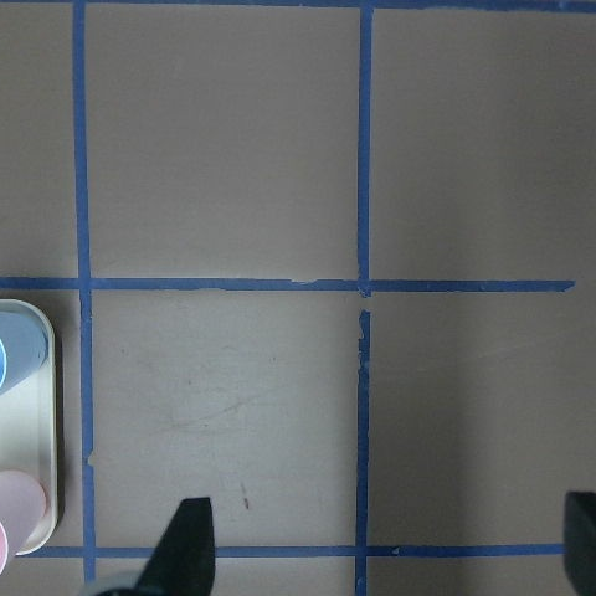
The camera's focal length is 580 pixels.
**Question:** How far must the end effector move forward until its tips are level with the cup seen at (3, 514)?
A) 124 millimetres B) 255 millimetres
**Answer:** B) 255 millimetres

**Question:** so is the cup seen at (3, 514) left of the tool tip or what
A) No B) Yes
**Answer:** B) Yes

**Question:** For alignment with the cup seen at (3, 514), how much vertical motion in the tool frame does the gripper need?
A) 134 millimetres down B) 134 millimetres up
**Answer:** A) 134 millimetres down

